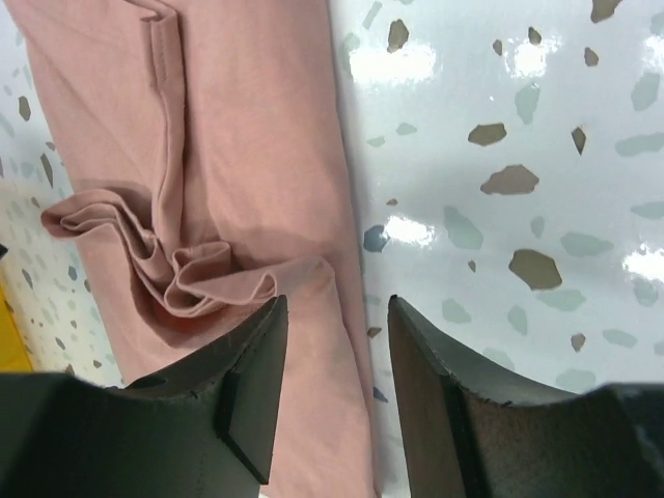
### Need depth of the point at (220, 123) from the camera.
19.3cm

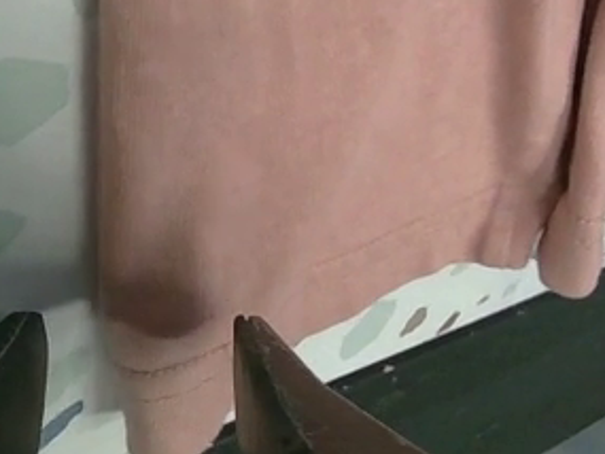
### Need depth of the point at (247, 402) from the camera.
11.8cm

